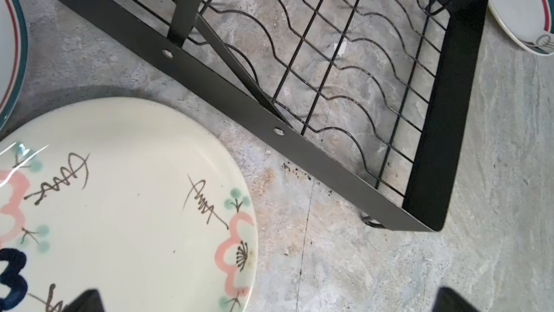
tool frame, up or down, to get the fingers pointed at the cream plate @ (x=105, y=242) Down
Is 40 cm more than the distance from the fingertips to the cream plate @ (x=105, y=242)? Yes
